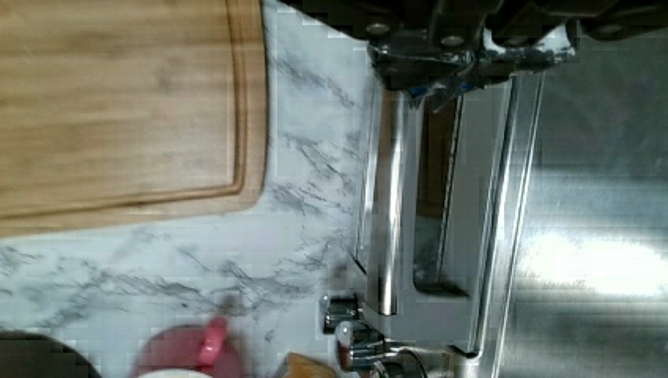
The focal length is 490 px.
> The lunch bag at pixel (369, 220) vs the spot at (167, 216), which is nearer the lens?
No lunch bag in view, so I can't say.
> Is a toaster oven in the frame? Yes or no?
yes
